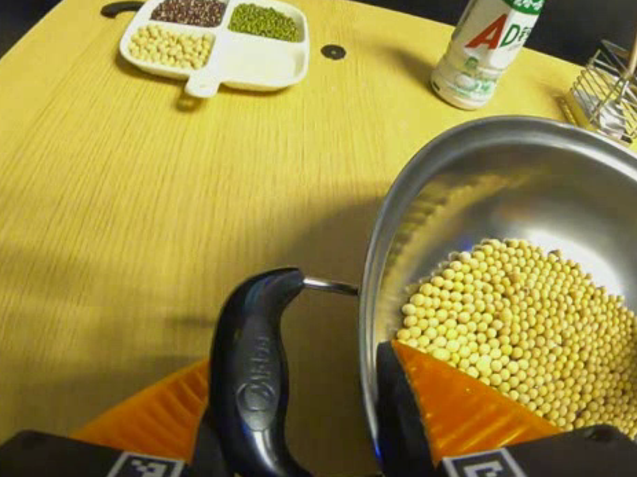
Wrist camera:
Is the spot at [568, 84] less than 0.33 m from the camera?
nope
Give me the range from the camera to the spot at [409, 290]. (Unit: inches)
8.6 in
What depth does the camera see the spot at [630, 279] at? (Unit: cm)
25.7 cm
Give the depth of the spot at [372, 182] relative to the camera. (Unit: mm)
311 mm
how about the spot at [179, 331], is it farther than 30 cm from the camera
nope
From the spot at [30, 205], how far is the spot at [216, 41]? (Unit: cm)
21.9 cm
